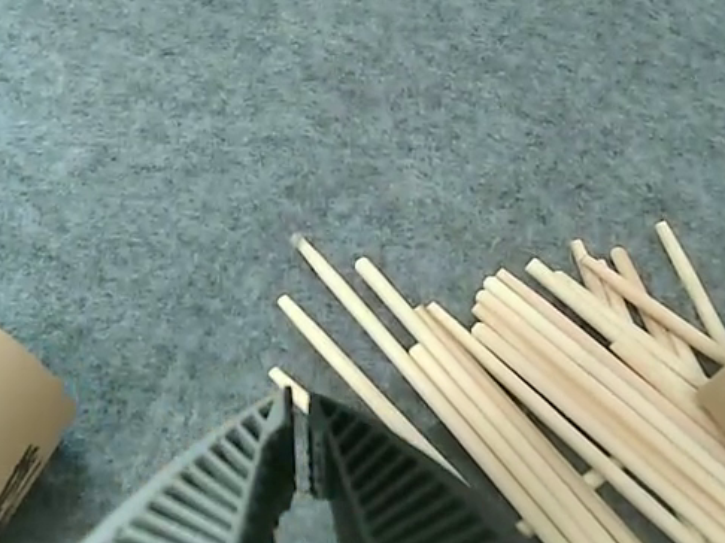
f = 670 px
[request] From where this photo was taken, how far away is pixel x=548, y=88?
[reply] 29.6 centimetres
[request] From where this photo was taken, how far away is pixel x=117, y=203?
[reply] 23.1 centimetres
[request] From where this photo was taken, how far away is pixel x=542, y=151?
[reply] 27.6 centimetres
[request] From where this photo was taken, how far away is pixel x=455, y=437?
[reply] 20.4 centimetres
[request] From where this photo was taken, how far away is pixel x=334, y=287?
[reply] 22.4 centimetres
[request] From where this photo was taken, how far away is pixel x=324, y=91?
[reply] 27.4 centimetres
